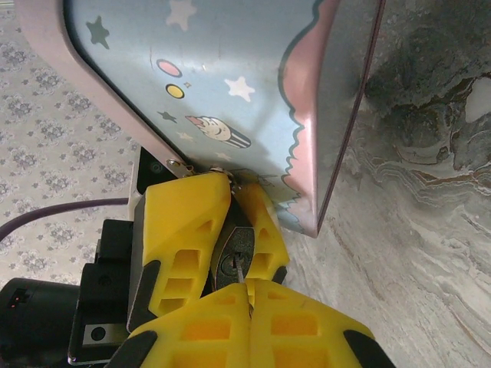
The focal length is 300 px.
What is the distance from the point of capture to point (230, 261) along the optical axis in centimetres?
11.0

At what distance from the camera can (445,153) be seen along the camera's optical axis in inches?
5.99

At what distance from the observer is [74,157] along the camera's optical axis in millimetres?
667

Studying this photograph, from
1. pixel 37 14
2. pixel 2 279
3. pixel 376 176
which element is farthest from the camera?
pixel 2 279

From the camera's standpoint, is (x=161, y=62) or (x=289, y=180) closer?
(x=161, y=62)

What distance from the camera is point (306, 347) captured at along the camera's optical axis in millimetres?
58

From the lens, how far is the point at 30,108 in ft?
2.170

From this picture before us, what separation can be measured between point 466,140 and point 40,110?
0.784 m

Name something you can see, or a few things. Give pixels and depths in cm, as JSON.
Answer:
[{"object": "key", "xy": [240, 271], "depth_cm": 11.2}, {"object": "padlock", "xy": [234, 257], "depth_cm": 11.0}]

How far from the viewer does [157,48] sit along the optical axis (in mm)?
66

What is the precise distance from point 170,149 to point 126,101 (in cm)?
2.8

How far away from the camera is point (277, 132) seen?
7.8 cm

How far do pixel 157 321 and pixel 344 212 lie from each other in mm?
253

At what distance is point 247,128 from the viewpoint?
8.2 centimetres

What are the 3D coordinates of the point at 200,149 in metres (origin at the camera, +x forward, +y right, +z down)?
(0.108, -0.017, -0.012)

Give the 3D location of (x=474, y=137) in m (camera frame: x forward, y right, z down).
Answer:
(0.133, 0.102, -0.021)

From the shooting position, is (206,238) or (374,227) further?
(374,227)

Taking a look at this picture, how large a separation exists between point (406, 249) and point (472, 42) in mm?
123
